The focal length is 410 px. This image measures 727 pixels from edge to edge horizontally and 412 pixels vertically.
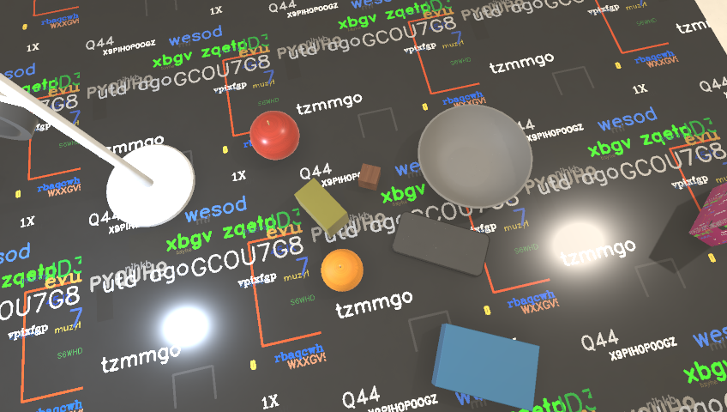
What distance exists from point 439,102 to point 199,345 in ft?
1.828

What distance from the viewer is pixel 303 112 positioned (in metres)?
0.734

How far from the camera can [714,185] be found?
0.669 metres

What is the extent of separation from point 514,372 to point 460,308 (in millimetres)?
112

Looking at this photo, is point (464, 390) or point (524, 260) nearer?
point (464, 390)

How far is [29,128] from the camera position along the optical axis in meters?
0.543

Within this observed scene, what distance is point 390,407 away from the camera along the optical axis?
23.05 inches

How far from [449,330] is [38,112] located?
56.5 centimetres

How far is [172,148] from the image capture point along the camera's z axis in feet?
2.319

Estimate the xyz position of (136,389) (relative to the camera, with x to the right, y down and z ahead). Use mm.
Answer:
(-331, 267, 604)

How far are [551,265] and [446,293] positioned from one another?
170 mm

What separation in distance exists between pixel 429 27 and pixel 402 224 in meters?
0.392

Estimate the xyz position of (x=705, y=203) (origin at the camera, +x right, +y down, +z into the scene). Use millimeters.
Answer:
(542, -3, 655)

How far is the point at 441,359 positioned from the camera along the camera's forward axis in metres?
0.560

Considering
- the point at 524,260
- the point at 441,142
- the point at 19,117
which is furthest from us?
the point at 441,142

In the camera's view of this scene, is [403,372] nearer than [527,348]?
No

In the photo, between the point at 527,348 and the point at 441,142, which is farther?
the point at 441,142

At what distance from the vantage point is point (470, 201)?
65.4 centimetres

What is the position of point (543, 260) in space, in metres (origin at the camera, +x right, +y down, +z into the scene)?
(0.279, 0.084, 0.641)

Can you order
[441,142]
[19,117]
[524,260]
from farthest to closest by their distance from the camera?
1. [441,142]
2. [524,260]
3. [19,117]

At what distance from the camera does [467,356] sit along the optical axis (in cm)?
56.0

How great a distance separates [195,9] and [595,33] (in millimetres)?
762

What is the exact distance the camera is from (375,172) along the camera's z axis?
66.2cm
